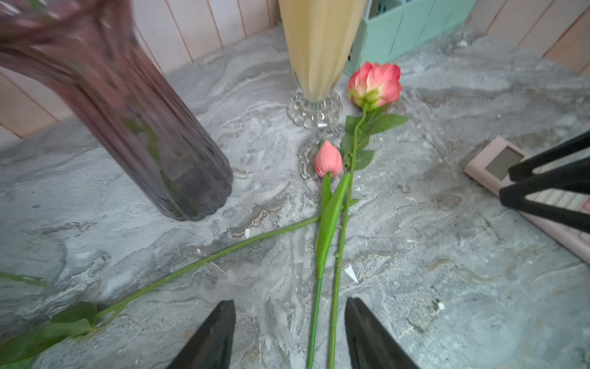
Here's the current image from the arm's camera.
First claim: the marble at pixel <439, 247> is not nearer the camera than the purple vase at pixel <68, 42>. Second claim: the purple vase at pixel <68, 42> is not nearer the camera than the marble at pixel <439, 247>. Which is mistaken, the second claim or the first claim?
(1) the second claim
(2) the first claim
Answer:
1
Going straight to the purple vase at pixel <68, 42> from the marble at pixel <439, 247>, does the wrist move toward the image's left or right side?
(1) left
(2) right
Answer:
1
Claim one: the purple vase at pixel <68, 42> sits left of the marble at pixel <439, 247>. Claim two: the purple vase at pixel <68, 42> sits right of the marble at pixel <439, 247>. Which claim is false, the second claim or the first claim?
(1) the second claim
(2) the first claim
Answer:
1
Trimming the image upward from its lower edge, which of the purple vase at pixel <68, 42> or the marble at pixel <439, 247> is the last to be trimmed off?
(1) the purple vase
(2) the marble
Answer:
1
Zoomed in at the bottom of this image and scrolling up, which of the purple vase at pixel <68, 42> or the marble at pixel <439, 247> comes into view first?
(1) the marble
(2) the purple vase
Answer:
1
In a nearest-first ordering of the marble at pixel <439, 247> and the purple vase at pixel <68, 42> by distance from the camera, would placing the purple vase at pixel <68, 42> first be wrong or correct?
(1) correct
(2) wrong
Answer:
1
